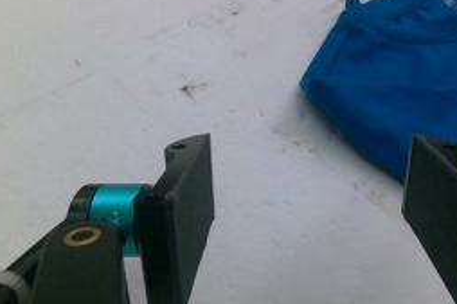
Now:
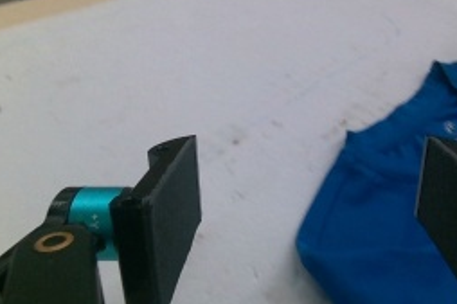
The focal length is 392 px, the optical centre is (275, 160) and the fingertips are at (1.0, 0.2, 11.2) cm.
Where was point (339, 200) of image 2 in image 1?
[341, 54]
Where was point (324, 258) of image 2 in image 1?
[331, 81]
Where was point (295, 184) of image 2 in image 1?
[297, 45]
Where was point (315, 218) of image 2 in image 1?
[318, 67]
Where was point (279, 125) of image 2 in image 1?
[278, 0]
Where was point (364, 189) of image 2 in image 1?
[366, 46]
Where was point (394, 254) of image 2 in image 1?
[399, 89]
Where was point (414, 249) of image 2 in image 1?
[418, 89]
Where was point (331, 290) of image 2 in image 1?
[339, 113]
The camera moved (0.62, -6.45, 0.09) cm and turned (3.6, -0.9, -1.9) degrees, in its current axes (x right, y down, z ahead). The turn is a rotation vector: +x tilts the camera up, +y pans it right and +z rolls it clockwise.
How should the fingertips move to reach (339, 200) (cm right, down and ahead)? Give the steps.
Same point in image 1: (341, 54)
Lens distortion: small
With the camera's turn undone = (341, 54) rotated by (-3.6, 0.9, 1.9) degrees = (349, 82)
Disparity in y = 82 - 200 = -118 px
Pixels from centre = 82 - 160 = -78 px
Depth = (focal length · move down - pixels from centre · move ahead) / disparity = (392 · (-6.45) - (-78) · 0.09) / (-118) = (-2528.4 - (-7.02)) / (-118) = -2521.38 / (-118) = 21.4 cm
Right of the camera = (x - centre x) · depth / focal length = (339 - 275) · 21.4 / 392 = 3.5 cm
Down from the camera = (y - centre y) · depth / focal length = (200 - 160) · 21.4 / 392 = 2.2 cm
Offset = (right, down, depth) - fingertips = (3.5, 2.2, 21.4) - (1.0, 0.2, 11.2) = (2.5, 2.0, 10.2) cm
If I closed now, would that point be between the fingertips? no
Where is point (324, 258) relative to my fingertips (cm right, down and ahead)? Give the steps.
Same point in image 1: (331, 81)
Lens distortion: small
With the camera's turn undone = (331, 81) rotated by (-3.6, 0.9, 1.9) degrees = (339, 108)
Disparity in y = 108 - 258 = -150 px
Pixels from centre = 108 - 160 = -52 px
Depth = (focal length · move down - pixels from centre · move ahead) / disparity = (392 · (-6.45) - (-52) · 0.09) / (-150) = (-2528.4 - (-4.68)) / (-150) = -2523.72 / (-150) = 16.8 cm
Right of the camera = (x - centre x) · depth / focal length = (324 - 275) · 16.8 / 392 = 2.1 cm
Down from the camera = (y - centre y) · depth / focal length = (258 - 160) · 16.8 / 392 = 4.2 cm
Offset = (right, down, depth) - fingertips = (2.1, 4.2, 16.8) - (1.0, 0.2, 11.2) = (1.1, 4.0, 5.6) cm
If I closed now, would that point be between the fingertips? no
